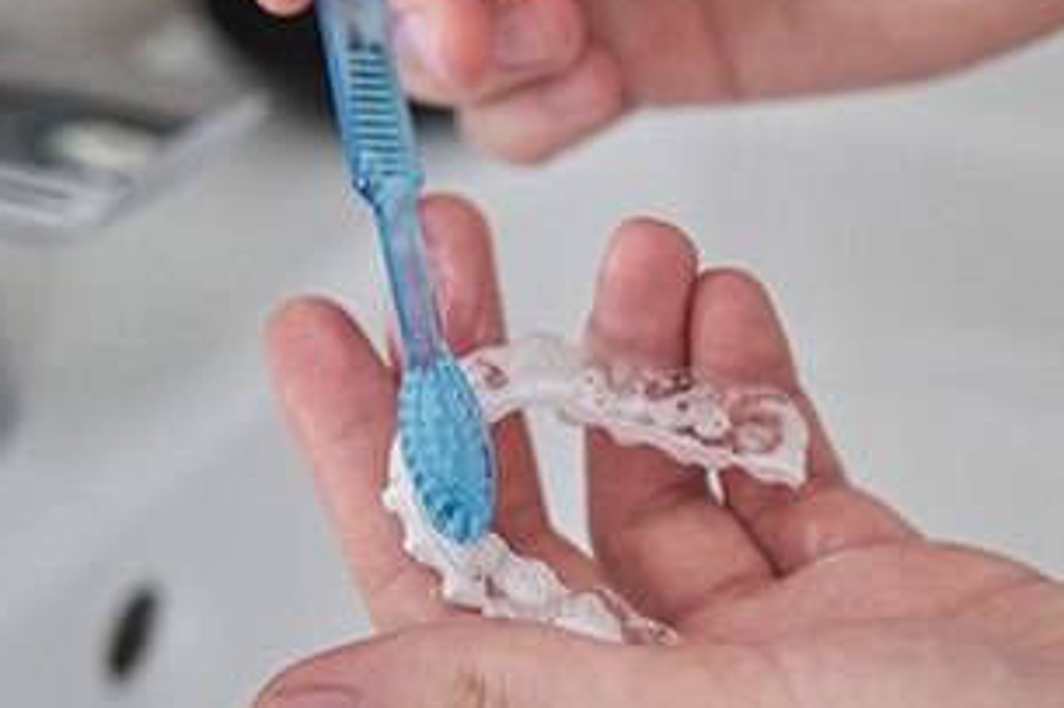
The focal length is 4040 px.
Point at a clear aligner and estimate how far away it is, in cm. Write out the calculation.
Position in the image: (626, 420)
Endpoints: (420, 563), (776, 388)
Size in the image = sqrt((776 - 420)^2 + (563 - 388)^2) = 397 px
True size ≈ 6.3 cm
Depth = focal length * true size / size in the image = 4040 * 6.3 / 397 = 64.1 cm
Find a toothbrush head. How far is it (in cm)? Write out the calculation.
Position in the image: (448, 448)
Endpoints: (427, 364), (469, 542)
Size in the image = sqrt((469 - 427)^2 + (542 - 364)^2) = 183 px
True size ≈ 2.7 cm
Depth = focal length * true size / size in the image = 4040 * 2.7 / 183 = 59.6 cm
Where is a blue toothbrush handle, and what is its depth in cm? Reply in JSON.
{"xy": [361, 47], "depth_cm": 65.0}
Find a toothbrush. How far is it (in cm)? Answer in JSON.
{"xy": [395, 217], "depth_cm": 62.1}
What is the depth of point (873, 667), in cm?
52.9
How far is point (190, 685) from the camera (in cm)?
73.5
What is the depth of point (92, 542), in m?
0.702
